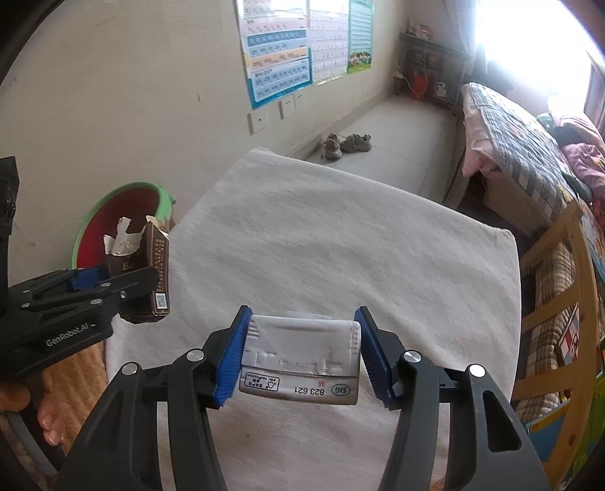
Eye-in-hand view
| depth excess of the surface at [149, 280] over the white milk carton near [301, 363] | 51 mm. |
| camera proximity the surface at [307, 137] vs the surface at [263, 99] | The surface at [263, 99]. |
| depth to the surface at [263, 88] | 671 mm. |
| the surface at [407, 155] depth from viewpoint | 1148 mm. |
